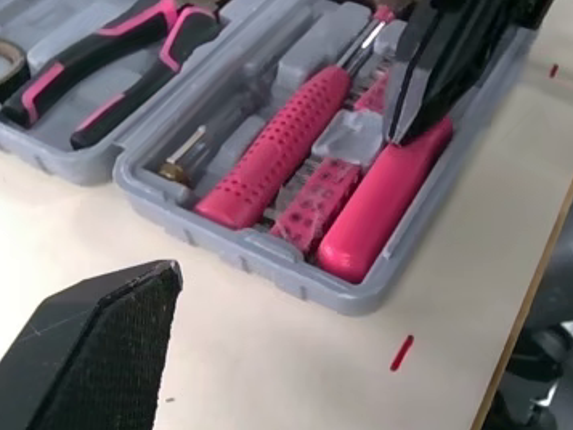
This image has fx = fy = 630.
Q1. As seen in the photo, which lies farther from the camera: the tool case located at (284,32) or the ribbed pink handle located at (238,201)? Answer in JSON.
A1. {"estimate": "tool case"}

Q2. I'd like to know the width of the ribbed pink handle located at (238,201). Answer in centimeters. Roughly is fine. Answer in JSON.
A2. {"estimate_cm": 2}

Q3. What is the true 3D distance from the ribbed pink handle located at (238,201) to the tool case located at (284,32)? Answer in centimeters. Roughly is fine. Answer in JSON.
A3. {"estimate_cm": 11}

